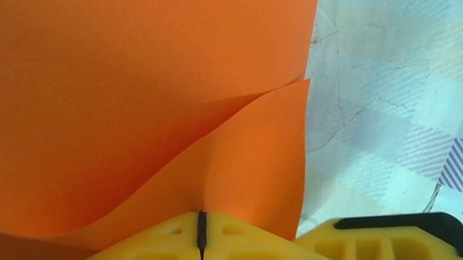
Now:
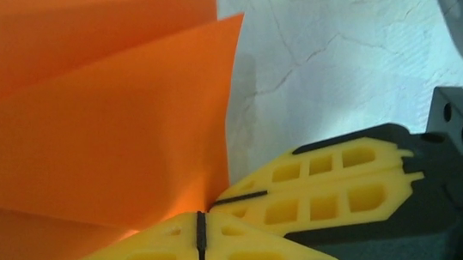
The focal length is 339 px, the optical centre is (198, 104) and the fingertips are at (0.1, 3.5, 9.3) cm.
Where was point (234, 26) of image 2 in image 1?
[303, 90]
